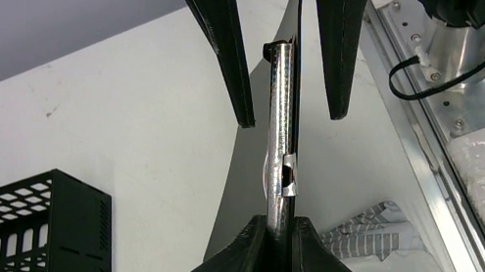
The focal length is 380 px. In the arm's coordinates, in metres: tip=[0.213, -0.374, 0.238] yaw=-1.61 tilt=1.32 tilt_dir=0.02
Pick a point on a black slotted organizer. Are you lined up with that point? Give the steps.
Black slotted organizer: at (49, 249)
Going straight down, the gripper lands at: (279, 226)
Gap right in the image ≈ -0.267 m
Gap up in the image ≈ 0.044 m (measured in the arm's xy plane; from this camera angle, the point appears below the landing spot)
Image right, in the arm's axes = (cos(yaw), sin(yaw)) = (cos(-1.61), sin(-1.61)) = (-0.039, -0.999)
Image up, in the arm's axes = (-sin(yaw), cos(yaw)) = (0.999, -0.039)
Move = gap right * image right + gap up * image up = -0.267 * (-0.039, -0.999) + 0.044 * (0.999, -0.039) = (0.054, 0.265) m
Goal = tip + move = (0.213, -0.374) + (0.054, 0.265) = (0.267, -0.109) m
Distance to move = sqrt(0.054^2 + 0.265^2) = 0.270 m
Lined up (within 0.02 m)? 0.270 >= 0.02, so no
